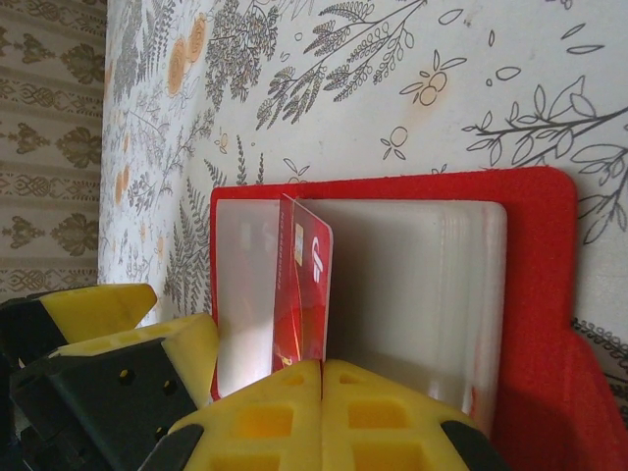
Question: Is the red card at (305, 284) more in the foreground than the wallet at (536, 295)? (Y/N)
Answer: N.

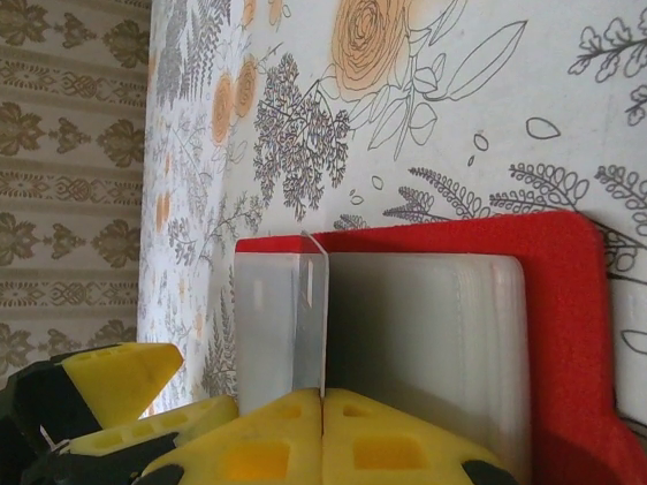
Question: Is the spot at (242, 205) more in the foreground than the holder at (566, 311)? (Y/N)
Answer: N.

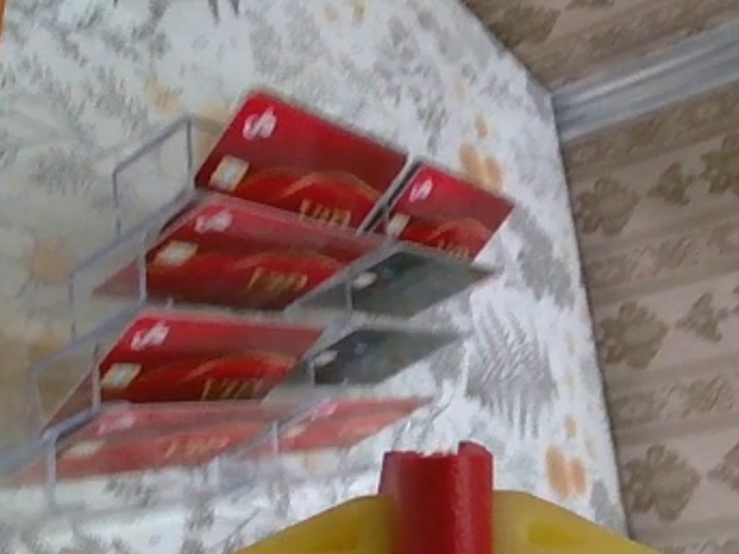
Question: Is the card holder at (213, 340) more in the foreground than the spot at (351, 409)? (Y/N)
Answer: Y.

